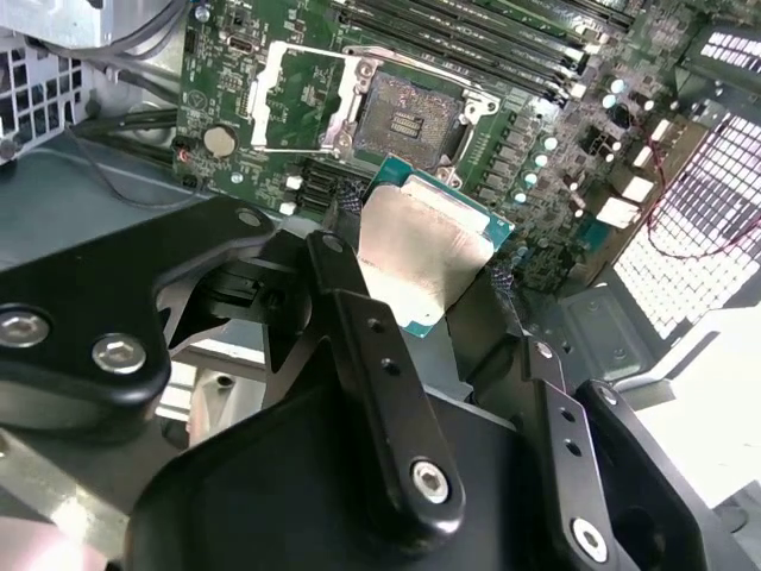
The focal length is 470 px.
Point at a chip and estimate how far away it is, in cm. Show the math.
Pixel: (408, 121)
Edge pixels: (364, 109), (449, 135)
Size in pixels = sqrt((449 - 364)^2 + (135 - 109)^2) = 89 px
Physical size: about 5.7 cm
Distance = focal length * physical size / size in pixels = 470 * 5.7 / 89 = 30.1 cm
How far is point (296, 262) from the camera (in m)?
0.108
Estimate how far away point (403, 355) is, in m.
0.083
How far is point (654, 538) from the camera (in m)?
0.087
